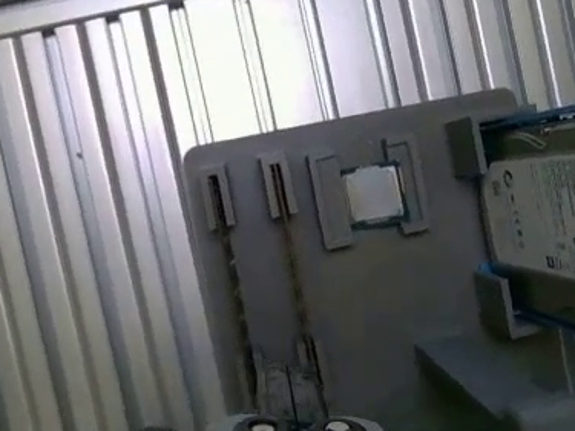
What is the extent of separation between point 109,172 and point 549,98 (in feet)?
0.911

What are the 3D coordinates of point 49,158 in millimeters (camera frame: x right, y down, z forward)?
(-145, -34, 358)

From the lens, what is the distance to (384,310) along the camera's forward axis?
374mm

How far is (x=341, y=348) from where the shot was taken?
1.224 ft

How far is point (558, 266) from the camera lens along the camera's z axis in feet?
0.992

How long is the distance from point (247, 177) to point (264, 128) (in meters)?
0.033

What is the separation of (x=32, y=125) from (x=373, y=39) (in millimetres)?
214

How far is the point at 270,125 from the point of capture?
36.9cm

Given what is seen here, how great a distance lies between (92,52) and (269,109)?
11.2 centimetres

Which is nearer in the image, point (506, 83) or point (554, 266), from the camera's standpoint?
point (554, 266)

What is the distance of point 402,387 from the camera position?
378mm

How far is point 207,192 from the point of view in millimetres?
336

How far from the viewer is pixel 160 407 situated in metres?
0.371

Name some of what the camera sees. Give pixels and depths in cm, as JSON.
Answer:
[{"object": "hard drive", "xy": [572, 236], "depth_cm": 28.6}, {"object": "holder", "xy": [365, 298], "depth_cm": 37.3}]

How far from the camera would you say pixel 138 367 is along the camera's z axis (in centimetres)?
36.9

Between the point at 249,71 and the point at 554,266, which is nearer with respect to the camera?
the point at 554,266

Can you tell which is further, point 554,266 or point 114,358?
point 114,358

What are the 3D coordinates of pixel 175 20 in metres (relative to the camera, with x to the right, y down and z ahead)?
(-0.069, -0.120, 0.364)
